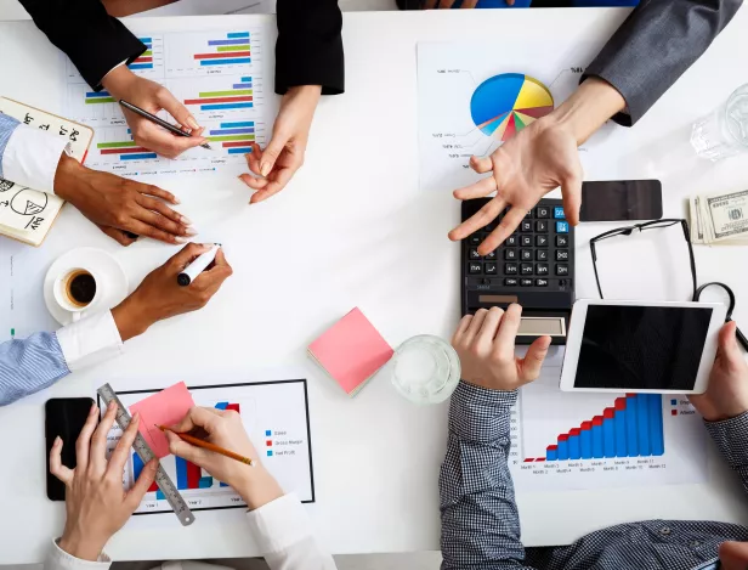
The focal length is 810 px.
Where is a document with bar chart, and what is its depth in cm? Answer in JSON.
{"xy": [265, 432], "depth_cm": 101.4}
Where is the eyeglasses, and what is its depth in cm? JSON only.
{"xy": [642, 229], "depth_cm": 103.4}
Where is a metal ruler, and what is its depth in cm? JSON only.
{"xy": [147, 457], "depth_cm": 101.2}
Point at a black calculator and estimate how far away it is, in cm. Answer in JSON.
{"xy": [523, 270], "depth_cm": 101.3}
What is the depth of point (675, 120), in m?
1.037
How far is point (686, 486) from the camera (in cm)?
102.8
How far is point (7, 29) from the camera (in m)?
1.025
